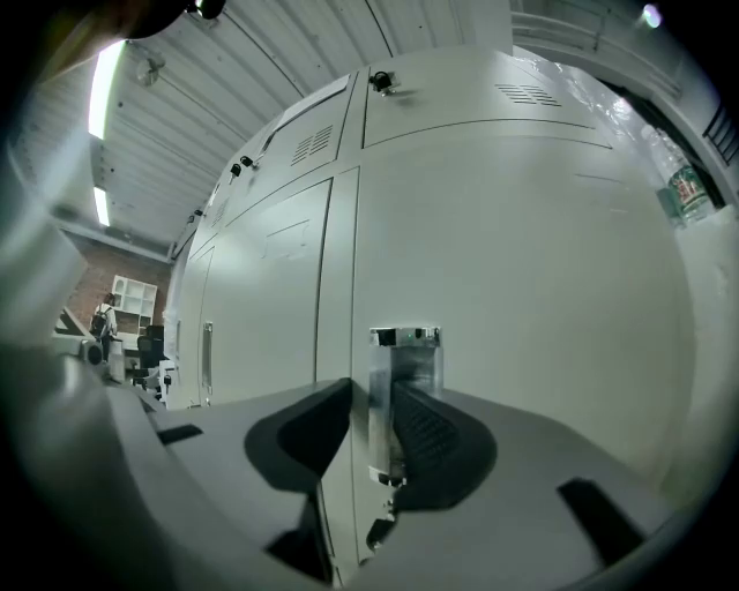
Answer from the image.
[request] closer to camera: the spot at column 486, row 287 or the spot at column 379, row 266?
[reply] The spot at column 486, row 287.
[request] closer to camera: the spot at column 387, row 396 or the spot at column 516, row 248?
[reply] The spot at column 516, row 248.
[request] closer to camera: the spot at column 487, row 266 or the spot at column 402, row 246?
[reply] The spot at column 487, row 266.
